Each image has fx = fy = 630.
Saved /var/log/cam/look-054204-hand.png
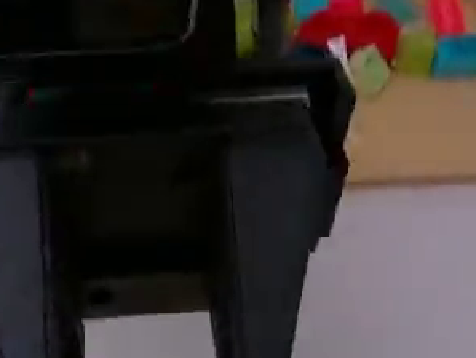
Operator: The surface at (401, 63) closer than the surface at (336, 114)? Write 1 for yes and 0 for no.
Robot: 0
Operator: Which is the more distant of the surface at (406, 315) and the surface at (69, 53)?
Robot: surface at (406, 315)
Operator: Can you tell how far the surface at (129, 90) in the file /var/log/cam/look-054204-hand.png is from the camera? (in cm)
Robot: 14
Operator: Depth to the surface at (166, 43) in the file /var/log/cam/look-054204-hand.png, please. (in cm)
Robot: 11
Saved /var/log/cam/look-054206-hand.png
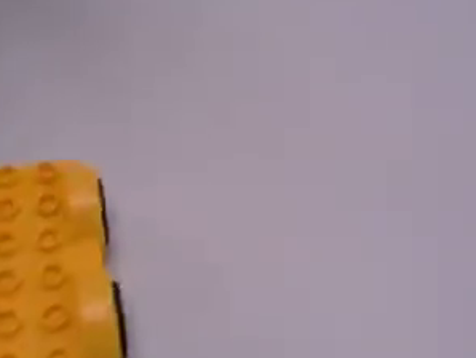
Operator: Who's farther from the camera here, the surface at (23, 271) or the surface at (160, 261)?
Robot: surface at (160, 261)
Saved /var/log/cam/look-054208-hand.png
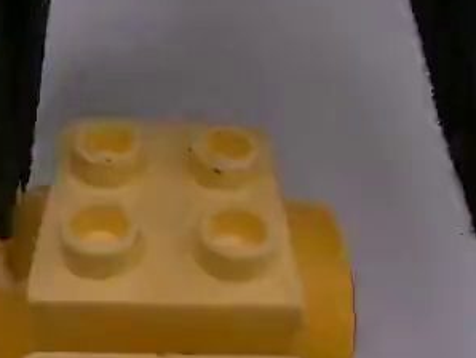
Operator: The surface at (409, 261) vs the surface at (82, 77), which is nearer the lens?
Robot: surface at (409, 261)
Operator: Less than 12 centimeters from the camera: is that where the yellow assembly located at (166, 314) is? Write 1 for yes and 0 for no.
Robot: 1
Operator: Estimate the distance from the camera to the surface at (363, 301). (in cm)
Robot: 13
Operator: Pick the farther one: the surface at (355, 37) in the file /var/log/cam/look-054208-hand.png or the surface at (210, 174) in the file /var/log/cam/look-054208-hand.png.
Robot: surface at (355, 37) in the file /var/log/cam/look-054208-hand.png
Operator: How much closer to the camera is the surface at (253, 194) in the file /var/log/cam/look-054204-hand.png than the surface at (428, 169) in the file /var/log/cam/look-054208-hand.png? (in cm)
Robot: 3
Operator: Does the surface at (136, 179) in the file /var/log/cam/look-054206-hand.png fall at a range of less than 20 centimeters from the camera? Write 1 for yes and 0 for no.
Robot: 0
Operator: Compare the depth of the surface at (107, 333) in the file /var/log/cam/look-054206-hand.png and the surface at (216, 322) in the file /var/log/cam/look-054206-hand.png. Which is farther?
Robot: surface at (216, 322) in the file /var/log/cam/look-054206-hand.png
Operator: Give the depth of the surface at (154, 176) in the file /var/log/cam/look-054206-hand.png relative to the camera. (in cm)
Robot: 27
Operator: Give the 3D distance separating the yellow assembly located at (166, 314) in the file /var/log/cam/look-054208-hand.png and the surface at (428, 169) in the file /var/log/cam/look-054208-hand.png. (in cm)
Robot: 10
